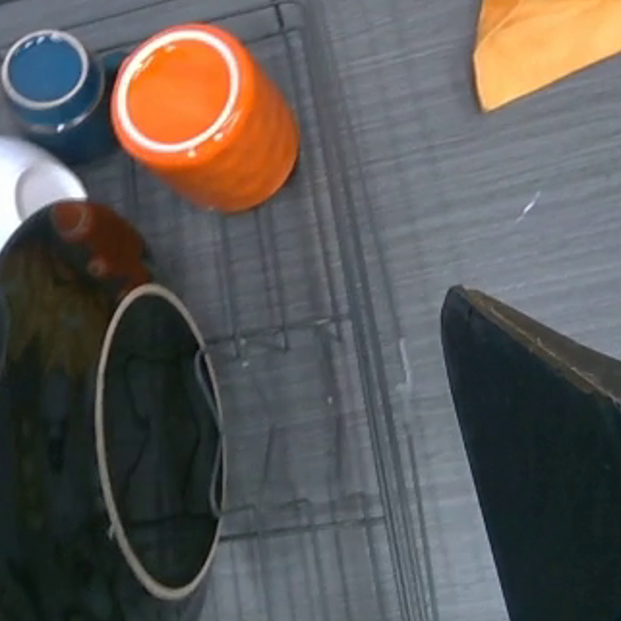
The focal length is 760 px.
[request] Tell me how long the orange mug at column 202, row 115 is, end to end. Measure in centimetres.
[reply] 11.6
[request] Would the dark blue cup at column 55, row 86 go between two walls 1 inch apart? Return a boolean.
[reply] False
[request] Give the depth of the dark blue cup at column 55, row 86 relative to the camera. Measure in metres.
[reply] 0.437
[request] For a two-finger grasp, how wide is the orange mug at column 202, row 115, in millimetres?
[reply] 76
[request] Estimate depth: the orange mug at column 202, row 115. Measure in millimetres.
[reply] 395
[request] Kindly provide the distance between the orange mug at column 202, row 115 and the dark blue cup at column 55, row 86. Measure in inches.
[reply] 3.9
